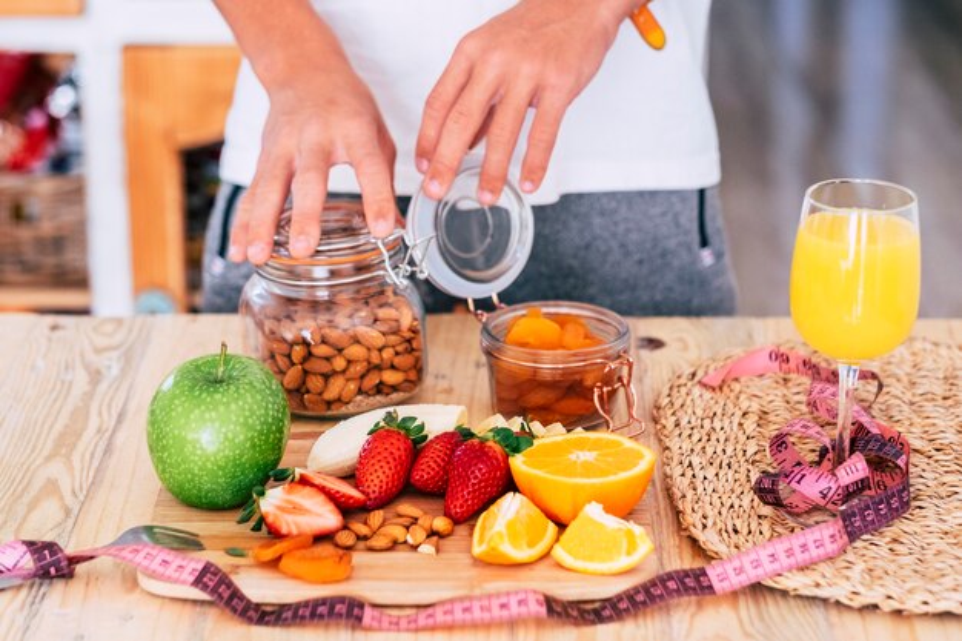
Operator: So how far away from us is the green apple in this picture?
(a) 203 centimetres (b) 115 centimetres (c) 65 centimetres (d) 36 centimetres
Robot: (b)
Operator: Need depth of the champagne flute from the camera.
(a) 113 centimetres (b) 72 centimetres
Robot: (a)
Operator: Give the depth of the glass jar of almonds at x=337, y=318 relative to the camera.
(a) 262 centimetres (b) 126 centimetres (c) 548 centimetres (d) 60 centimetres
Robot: (b)
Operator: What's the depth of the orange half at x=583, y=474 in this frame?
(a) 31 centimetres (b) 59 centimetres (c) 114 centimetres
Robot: (c)
